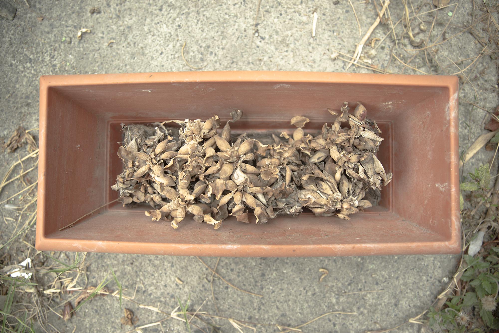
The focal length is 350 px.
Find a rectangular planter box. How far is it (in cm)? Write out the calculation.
Position in the image: (263, 107)
Edges: (42, 158), (458, 161)
Size in pixels = √((458 − 42)² + (161 − 158)²) = 416 px
Actual size ≈ 49.6 cm
Depth = focal length × actual size / size in pixels = 350 × 49.6 / 416 = 41.7 cm
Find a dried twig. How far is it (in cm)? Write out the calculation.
Position in the image: (226, 281)
Edges: (195, 257), (262, 296)
Size in pixels = √((262 − 195)² + (296 − 257)²) = 78 px
Actual size ≈ 11.9 cm
Depth = focal length × actual size / size in pixels = 350 × 11.9 / 78 = 53.4 cm
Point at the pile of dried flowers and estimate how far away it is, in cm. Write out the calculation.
Position in the image: (250, 170)
Edges: (118, 176), (381, 166)
Size in pixels = √((381 − 118)² + (176 − 166)²) = 263 px
Actual size ≈ 31.9 cm
Depth = focal length × actual size / size in pixels = 350 × 31.9 / 263 = 42.5 cm
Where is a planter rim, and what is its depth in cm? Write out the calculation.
Position in the image: (251, 248)
Edges: (39, 167), (458, 167)
Size in pixels = 458 − 39 = 419 px
Actual size ≈ 46.4 cm
Depth = focal length × actual size / size in pixels = 350 × 46.4 / 419 = 38.8 cm
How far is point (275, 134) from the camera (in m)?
0.482
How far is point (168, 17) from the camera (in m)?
0.541
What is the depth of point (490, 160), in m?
0.537
